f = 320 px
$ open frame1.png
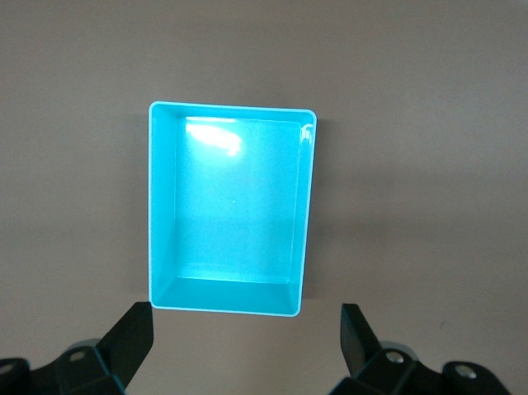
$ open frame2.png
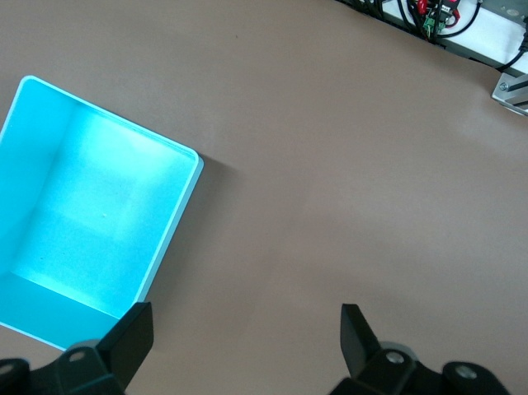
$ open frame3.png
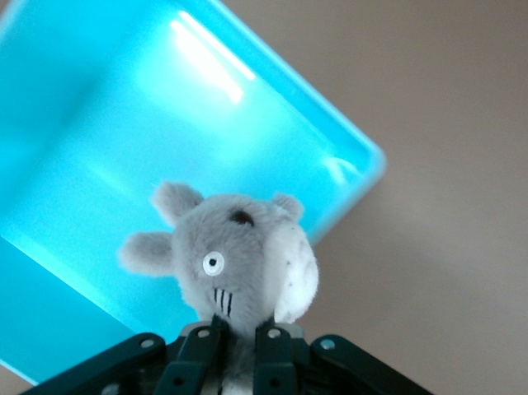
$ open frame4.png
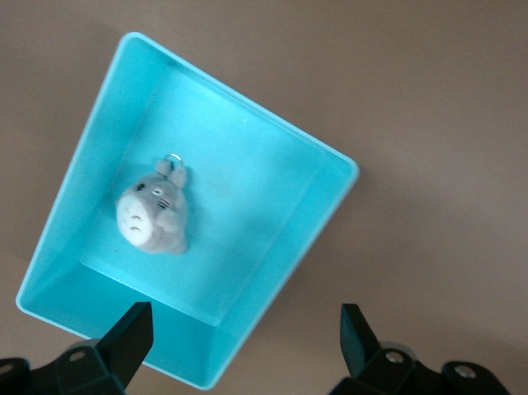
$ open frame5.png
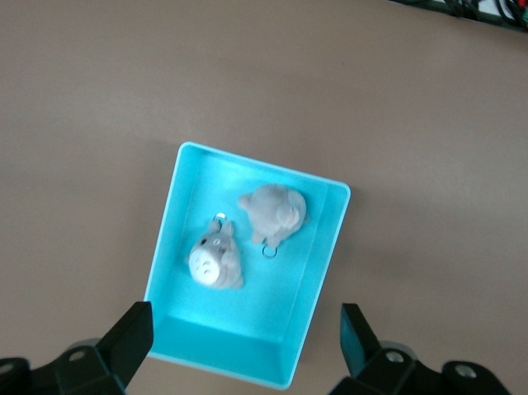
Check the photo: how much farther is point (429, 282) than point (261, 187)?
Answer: Just about 7.4 cm.
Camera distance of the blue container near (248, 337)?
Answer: 57.2 cm, roughly.
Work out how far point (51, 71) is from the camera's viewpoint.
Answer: Maybe 51.6 cm.
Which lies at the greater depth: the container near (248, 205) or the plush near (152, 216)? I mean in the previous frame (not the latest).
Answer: That would be the container.
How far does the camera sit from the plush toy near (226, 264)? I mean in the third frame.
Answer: Its depth is about 12.8 cm.
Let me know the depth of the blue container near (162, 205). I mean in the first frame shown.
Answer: Roughly 52.2 cm.
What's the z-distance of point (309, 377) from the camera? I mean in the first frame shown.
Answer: I'd estimate 64.1 cm.
